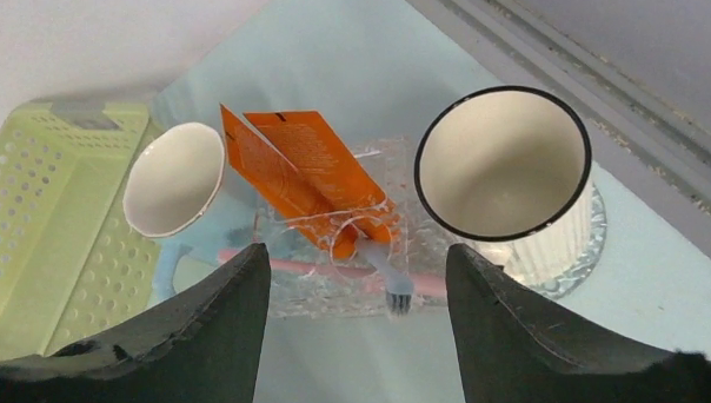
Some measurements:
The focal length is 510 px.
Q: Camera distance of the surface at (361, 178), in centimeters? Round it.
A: 29
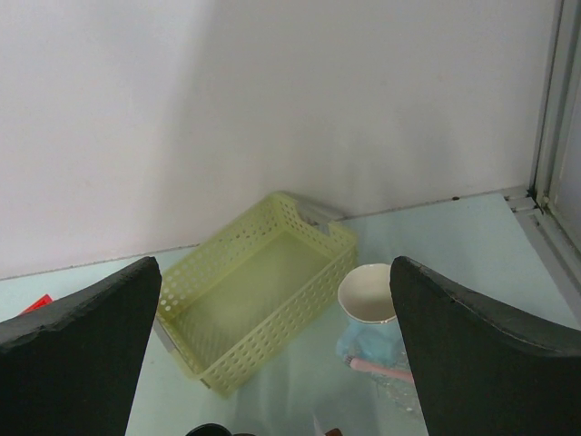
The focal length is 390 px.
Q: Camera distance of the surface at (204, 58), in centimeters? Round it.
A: 56
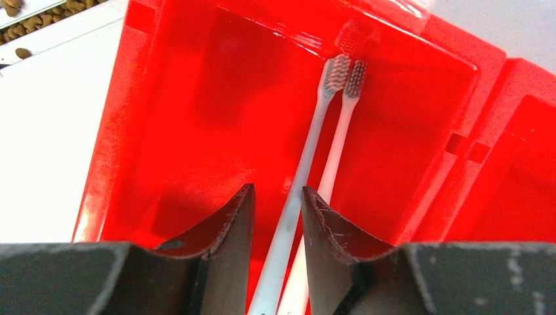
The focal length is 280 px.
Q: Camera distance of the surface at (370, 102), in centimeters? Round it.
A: 16
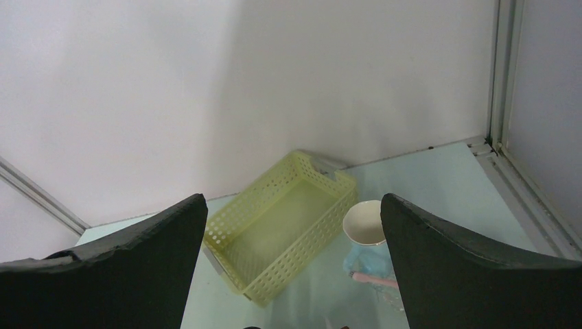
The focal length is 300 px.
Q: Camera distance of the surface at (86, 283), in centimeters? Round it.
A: 6
